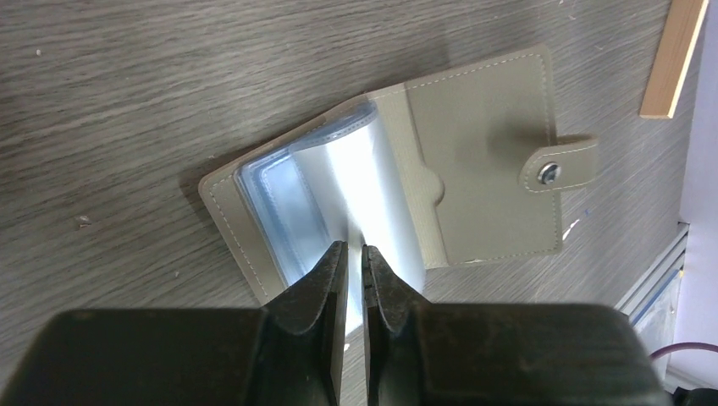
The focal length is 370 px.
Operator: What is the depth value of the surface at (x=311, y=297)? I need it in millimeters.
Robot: Approximately 88 mm.
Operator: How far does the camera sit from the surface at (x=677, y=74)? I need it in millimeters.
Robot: Approximately 323 mm.
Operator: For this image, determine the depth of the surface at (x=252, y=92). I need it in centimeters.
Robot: Approximately 13.8 cm.
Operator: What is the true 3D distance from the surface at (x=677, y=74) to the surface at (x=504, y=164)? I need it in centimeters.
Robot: Approximately 28.8 cm.
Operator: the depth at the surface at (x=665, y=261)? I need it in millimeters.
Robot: Approximately 491 mm.
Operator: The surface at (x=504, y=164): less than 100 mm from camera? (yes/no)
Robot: No.
